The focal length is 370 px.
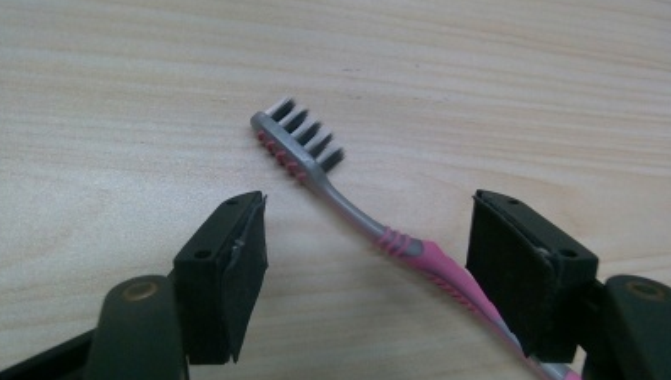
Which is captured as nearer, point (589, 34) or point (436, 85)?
point (436, 85)

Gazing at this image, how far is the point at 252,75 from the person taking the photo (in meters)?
0.13

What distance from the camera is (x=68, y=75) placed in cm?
11.5

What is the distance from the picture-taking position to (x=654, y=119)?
0.18 metres

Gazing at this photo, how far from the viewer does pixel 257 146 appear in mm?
127

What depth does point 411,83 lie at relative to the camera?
0.481ft

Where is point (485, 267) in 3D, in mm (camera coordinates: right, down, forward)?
(38, 19, 91)

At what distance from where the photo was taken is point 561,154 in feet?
0.52

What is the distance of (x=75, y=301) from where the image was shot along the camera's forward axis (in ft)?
0.35

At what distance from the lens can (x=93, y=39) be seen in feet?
0.39

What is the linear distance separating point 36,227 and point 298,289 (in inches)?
3.17

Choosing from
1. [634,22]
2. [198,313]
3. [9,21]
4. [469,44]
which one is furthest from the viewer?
[634,22]

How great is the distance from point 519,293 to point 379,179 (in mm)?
68

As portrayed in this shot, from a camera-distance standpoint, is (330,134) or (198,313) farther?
(330,134)

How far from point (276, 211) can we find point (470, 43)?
0.11m

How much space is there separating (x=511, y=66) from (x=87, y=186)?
169 mm

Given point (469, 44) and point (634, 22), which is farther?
point (634, 22)

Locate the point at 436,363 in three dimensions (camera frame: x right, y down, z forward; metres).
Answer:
(0.036, 0.062, 0.130)

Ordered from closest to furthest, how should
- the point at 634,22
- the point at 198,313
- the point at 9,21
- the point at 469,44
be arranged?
the point at 198,313 < the point at 9,21 < the point at 469,44 < the point at 634,22

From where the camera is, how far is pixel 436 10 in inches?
6.12

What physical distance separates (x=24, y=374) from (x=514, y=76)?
0.595 feet

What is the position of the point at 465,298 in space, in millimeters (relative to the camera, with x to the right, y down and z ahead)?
(47, 39, 131)

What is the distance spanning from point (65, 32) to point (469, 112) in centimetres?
14.7
